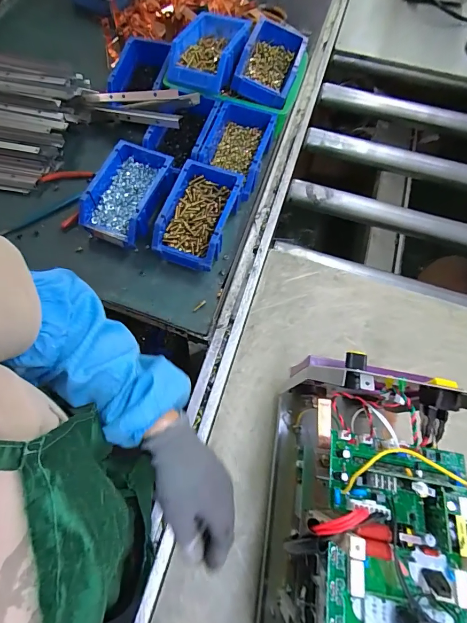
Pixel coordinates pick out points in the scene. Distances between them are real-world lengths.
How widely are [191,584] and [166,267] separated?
0.42 metres

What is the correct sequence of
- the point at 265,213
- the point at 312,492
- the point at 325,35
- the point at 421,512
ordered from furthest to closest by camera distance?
the point at 325,35, the point at 265,213, the point at 312,492, the point at 421,512

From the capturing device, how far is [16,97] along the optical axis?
586 millimetres

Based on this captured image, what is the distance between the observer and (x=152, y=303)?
1.747 feet

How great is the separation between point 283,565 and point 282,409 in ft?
0.58

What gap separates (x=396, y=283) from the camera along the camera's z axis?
0.61m

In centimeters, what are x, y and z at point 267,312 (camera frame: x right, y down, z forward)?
(5.1, -0.4, 56.1)

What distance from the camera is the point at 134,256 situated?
55.8 centimetres

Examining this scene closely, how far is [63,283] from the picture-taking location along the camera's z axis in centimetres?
31.4

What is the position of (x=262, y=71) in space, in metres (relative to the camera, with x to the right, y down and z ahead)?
(0.051, -0.456, 0.614)

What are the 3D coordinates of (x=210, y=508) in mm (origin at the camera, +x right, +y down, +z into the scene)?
(-25, 181, 339)

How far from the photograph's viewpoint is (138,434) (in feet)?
1.11

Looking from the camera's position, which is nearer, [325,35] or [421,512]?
[421,512]

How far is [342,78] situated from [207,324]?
0.80 meters

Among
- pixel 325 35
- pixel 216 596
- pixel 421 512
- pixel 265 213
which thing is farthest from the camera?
pixel 325 35

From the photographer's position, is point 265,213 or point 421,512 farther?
point 265,213

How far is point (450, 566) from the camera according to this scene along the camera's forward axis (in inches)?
11.97

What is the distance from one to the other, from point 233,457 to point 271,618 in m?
0.17

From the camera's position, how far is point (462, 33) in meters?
0.81

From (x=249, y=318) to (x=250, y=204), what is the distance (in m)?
0.21

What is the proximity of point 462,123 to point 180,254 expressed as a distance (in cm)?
71.4

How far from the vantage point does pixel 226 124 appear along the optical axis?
60.3cm

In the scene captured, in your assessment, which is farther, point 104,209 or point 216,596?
point 104,209
